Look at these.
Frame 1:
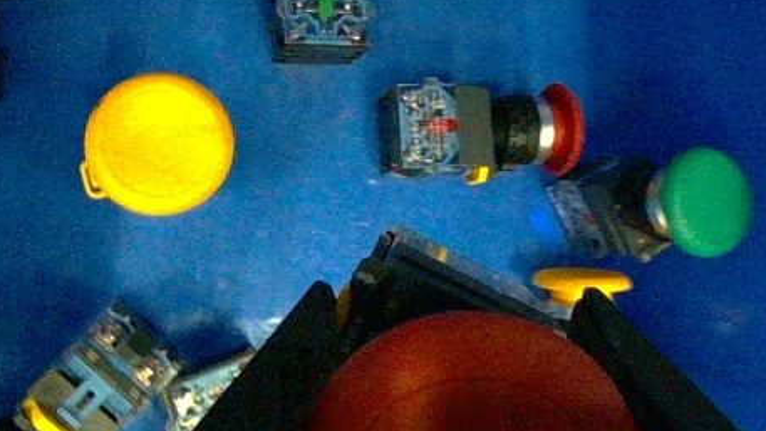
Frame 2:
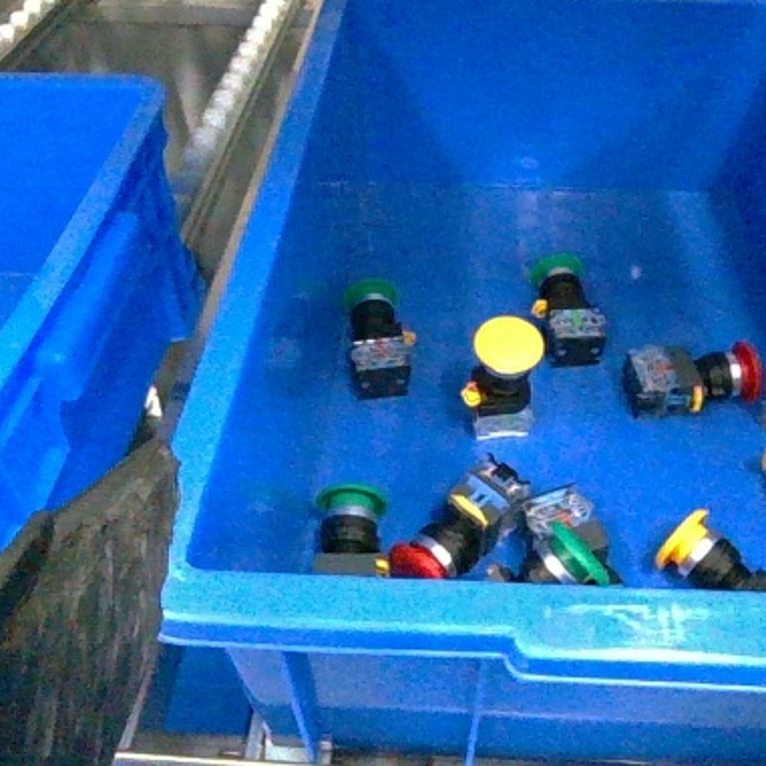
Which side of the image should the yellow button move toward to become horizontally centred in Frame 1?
right
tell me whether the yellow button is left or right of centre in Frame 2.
right
